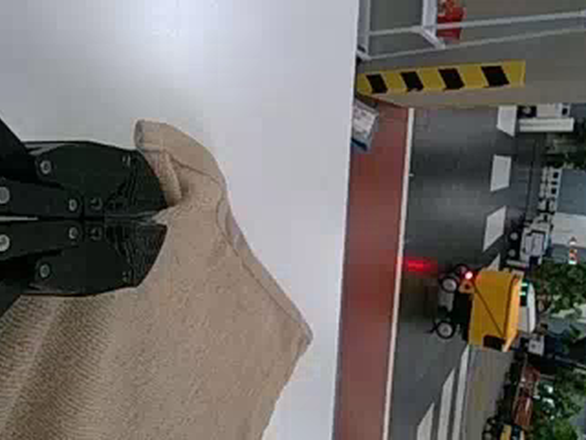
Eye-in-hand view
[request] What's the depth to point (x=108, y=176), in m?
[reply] Estimated at 0.166 metres.
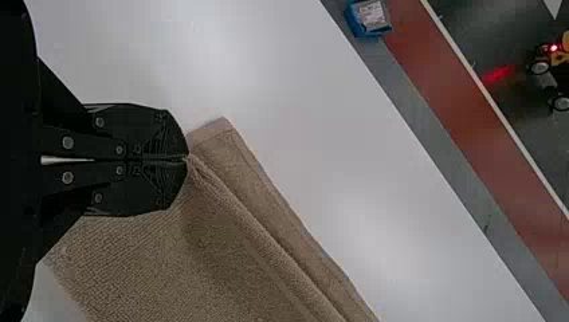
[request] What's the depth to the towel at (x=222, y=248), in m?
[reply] Estimated at 0.245 metres.
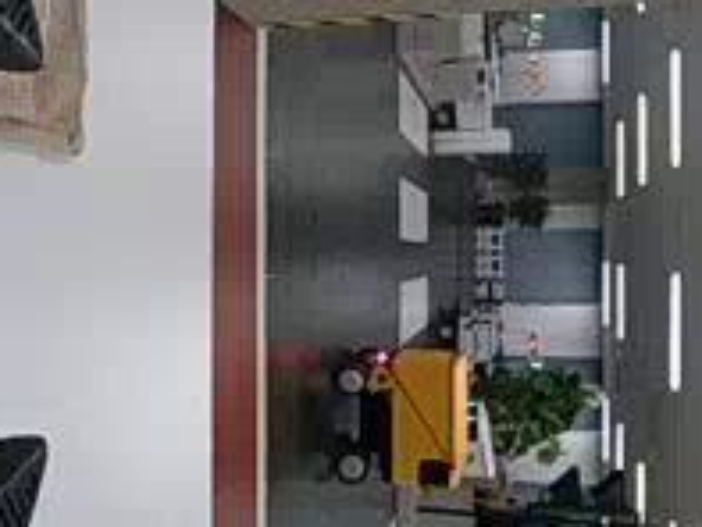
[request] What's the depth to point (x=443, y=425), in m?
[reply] Estimated at 4.308 metres.
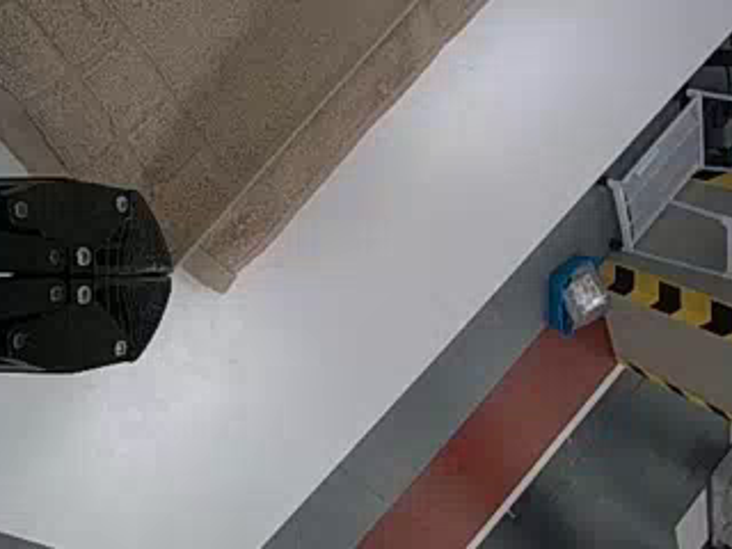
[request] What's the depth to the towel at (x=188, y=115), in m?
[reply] Estimated at 0.256 metres.
